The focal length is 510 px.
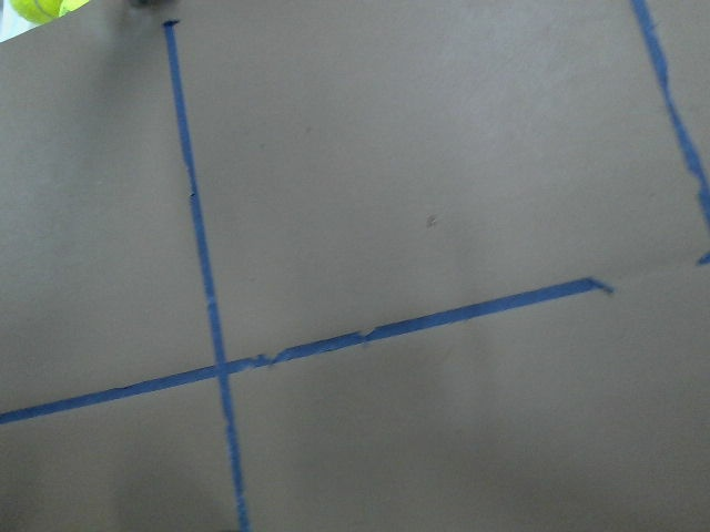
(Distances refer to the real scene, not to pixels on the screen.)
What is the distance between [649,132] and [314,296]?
288 mm

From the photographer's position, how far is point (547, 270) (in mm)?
388

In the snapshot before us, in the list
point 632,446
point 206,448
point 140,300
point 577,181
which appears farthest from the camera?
point 140,300

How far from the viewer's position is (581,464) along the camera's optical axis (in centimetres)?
36.3

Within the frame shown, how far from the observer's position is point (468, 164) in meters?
0.414

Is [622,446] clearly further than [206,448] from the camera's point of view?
No

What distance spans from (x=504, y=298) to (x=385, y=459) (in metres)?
0.154

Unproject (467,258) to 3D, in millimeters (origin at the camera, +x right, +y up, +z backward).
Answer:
(88, 4, -404)

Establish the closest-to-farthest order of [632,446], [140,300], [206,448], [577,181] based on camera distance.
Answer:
[632,446] → [577,181] → [206,448] → [140,300]

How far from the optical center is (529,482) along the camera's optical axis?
37.0cm

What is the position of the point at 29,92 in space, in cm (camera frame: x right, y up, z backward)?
(-34.7, 18.2, -54.2)

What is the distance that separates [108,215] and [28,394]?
7.34 inches

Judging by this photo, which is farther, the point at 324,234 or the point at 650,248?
the point at 324,234

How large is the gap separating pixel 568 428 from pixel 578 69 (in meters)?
0.275

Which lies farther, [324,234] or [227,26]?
[227,26]

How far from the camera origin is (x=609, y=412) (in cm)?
36.4

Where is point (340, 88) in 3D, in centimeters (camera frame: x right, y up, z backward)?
(-1.4, 15.5, -45.2)

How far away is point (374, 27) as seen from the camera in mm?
452

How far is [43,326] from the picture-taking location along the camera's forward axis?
1.623ft

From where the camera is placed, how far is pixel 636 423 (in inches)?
14.14

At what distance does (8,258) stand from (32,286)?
4.5 centimetres

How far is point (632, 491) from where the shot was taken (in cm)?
35.3

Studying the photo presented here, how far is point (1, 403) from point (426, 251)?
0.433 meters
